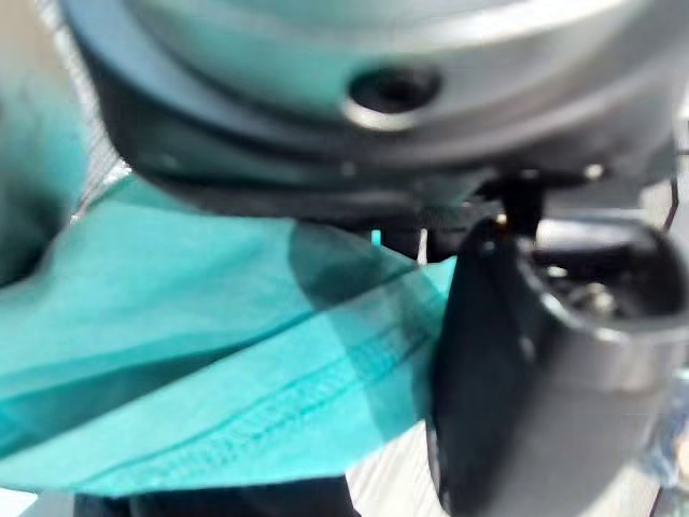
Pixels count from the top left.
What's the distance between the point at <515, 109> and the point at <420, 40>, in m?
0.016 metres.
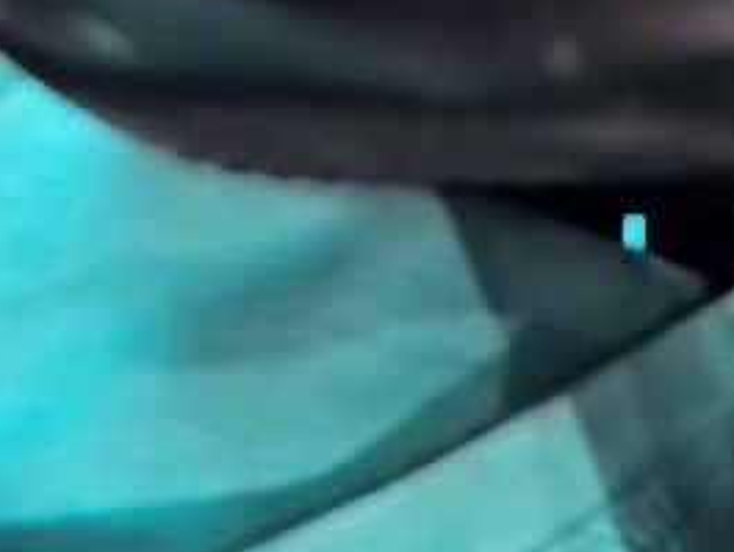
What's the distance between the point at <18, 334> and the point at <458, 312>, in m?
0.047 metres.
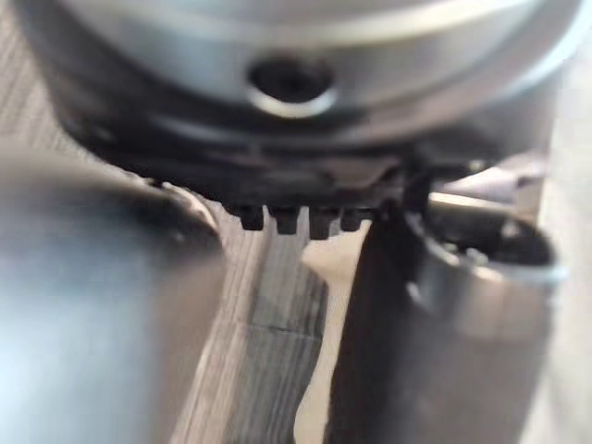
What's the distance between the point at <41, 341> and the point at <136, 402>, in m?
0.026 metres.
